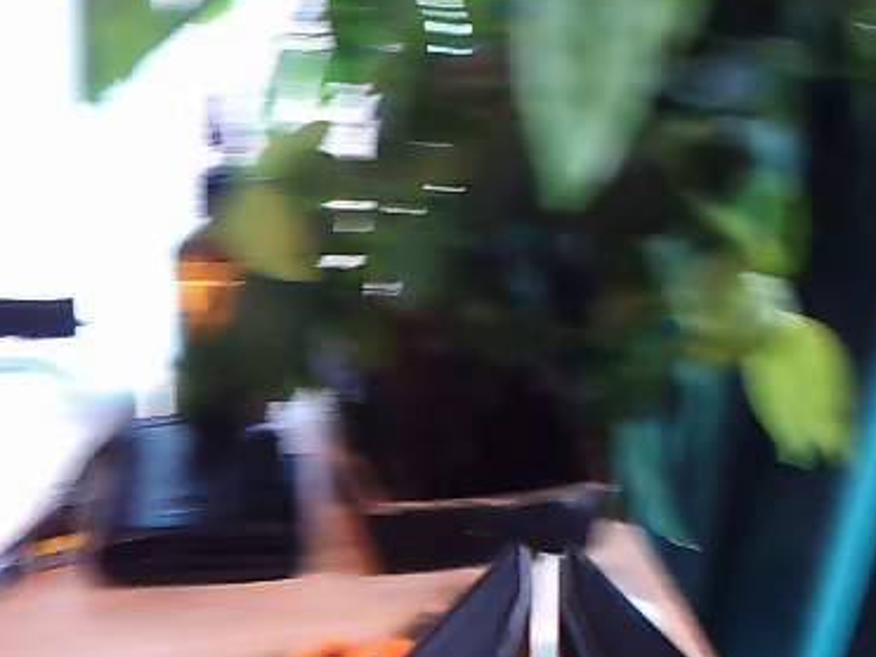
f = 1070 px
Q1. Hey, can you tell me if the black wallet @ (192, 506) is wider than 1.5 in? Yes or no?
A1. yes

Q2. Answer farther or closer: relative to the camera, which way must the black wallet move to reach the potted plant?
A2. closer

Q3. On the screen, to get to the black wallet, which vertical direction does the potted plant need to take?
A3. down

Q4. Which direction, right or left, would a robot push the potted plant to get it to the black wallet?
A4. left

